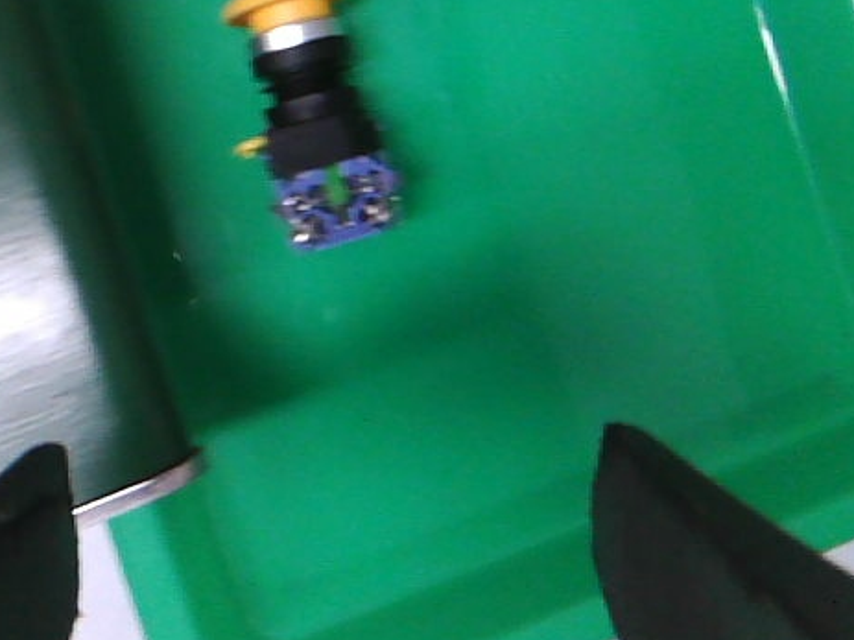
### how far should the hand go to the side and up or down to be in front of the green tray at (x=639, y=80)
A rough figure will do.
Approximately 4 in right and 1 in up.

